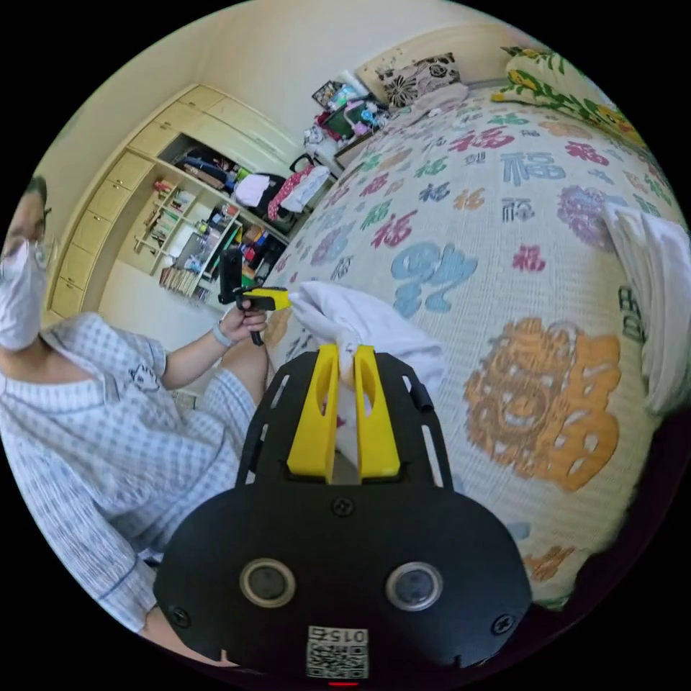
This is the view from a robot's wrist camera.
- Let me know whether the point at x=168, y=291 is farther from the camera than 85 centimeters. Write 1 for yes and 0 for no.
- 1
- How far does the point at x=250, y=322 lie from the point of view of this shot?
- 40 centimeters
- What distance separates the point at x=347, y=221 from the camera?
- 60 centimeters
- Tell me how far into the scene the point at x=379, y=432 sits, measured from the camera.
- 7 centimeters
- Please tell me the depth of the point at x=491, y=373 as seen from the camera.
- 19 centimeters
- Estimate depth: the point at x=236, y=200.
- 177 centimeters
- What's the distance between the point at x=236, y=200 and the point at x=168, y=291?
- 150 centimeters
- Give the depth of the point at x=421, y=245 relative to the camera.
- 33 centimeters
